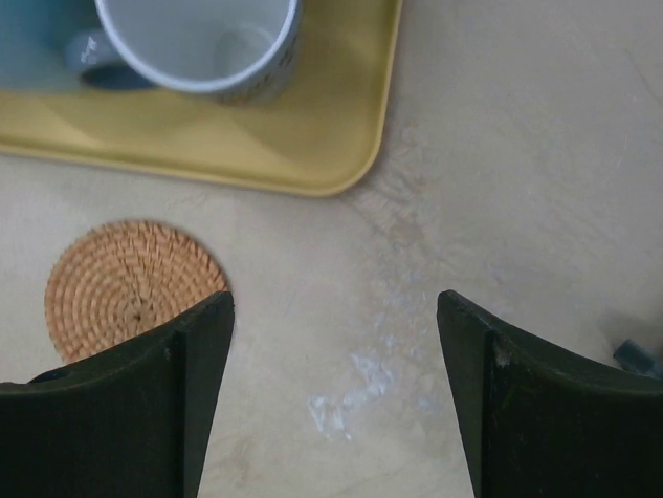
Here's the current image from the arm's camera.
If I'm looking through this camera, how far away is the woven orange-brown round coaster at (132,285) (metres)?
~0.237 m
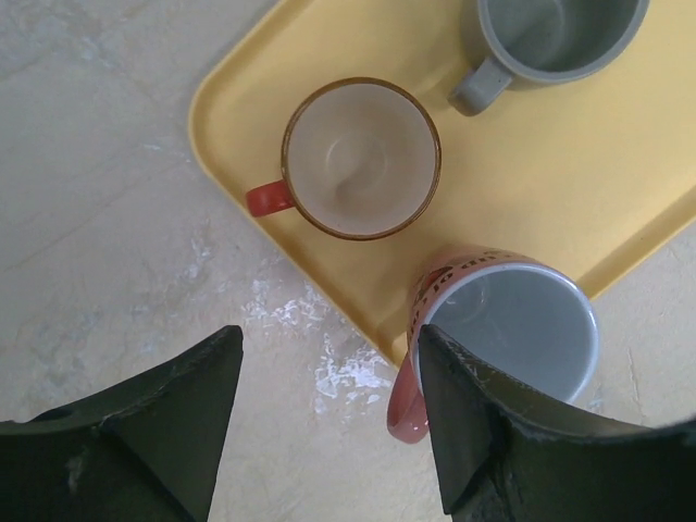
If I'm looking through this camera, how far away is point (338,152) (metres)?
~0.224 m
